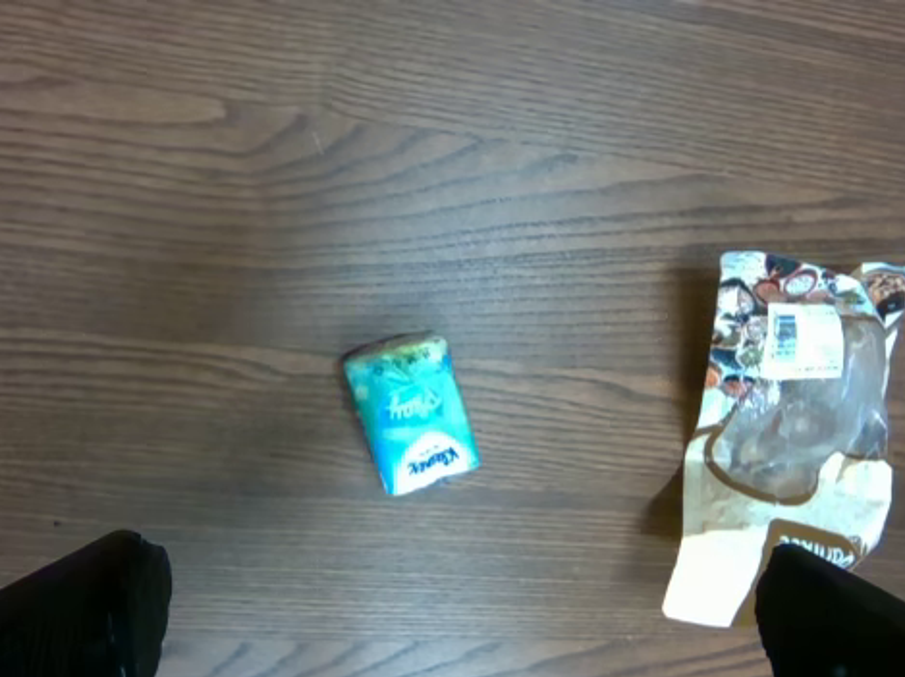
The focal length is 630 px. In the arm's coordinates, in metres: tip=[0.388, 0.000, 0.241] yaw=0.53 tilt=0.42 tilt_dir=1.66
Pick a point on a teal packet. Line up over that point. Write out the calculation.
Teal packet: at (402, 379)
Where the gripper would land: (373, 385)
Offset right in the picture ≈ 0.015 m
Offset up in the picture ≈ 0.003 m
Picture right, in the arm's axes = (cos(yaw), sin(yaw)) = (cos(0.53), sin(0.53)) = (0.863, 0.506)
Picture up, in the arm's axes = (-sin(yaw), cos(yaw)) = (-0.506, 0.863)
Move = offset right · picture right + offset up · picture up = 0.015 · (0.863, 0.506) + 0.003 · (-0.506, 0.863) = (0.011, 0.010) m
Target = tip + move = (0.388, 0.000) + (0.011, 0.010) = (0.399, 0.010) m
Length of the move = √(0.011² + 0.010²) = 0.015 m
Lined up already (within 0.02 m)? 0.015 < 0.02, so yes
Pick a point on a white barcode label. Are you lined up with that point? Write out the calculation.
White barcode label: at (805, 340)
Where the gripper would land: (373, 385)
Offset right in the picture ≈ 0.219 m
Offset up in the picture ≈ 0.024 m
Picture right, in the arm's axes = (cos(yaw), sin(yaw)) = (cos(0.53), sin(0.53)) = (0.863, 0.506)
Picture up, in the arm's axes = (-sin(yaw), cos(yaw)) = (-0.506, 0.863)
Move = offset right · picture right + offset up · picture up = 0.219 · (0.863, 0.506) + 0.024 · (-0.506, 0.863) = (0.177, 0.132) m
Target = tip + move = (0.388, 0.000) + (0.177, 0.132) = (0.565, 0.132) m
Length of the move = √(0.177² + 0.132²) = 0.221 m
Lined up (within 0.02 m)? 0.221 ≥ 0.02, so no
